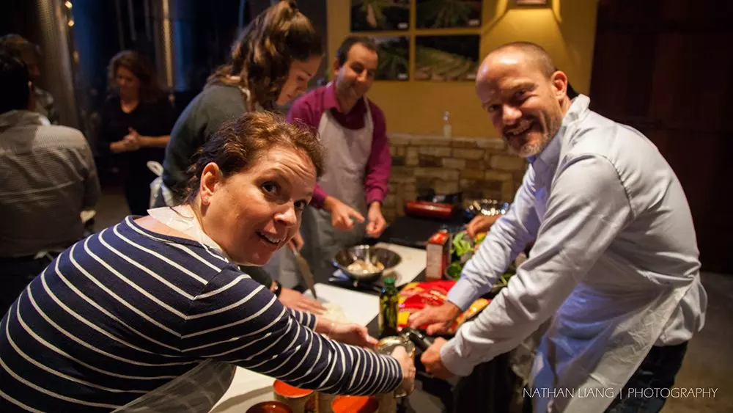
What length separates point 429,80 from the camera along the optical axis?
473cm

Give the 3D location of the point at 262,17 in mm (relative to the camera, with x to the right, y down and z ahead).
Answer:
(-367, -665, 1769)

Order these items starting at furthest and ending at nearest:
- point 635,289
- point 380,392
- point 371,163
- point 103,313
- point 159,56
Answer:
point 159,56 > point 371,163 > point 635,289 > point 380,392 > point 103,313

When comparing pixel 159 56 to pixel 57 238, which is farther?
pixel 159 56

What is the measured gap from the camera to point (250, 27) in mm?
1785

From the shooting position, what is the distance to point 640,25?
4.15m

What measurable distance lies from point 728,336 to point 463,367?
3068mm

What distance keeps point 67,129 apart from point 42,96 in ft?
5.78

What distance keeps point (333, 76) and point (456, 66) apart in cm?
118

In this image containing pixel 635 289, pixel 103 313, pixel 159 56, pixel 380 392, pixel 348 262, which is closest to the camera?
pixel 103 313

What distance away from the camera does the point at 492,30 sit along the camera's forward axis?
4.41m

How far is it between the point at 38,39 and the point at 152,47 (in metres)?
1.03

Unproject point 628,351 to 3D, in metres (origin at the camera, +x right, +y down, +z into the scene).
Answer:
(0.69, 0.38, 1.32)

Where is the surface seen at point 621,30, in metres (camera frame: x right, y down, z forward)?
(2.12, -1.46, 4.17)

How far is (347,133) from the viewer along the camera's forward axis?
2.91 m

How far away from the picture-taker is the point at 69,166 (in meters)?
2.14

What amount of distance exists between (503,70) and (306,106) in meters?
1.64

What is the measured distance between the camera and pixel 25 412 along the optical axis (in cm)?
85

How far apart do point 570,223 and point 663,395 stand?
58cm

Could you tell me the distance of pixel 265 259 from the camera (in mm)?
983

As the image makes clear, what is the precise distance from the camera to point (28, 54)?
318 centimetres

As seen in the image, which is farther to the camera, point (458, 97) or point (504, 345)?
point (458, 97)

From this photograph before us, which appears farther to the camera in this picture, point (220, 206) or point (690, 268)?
point (690, 268)
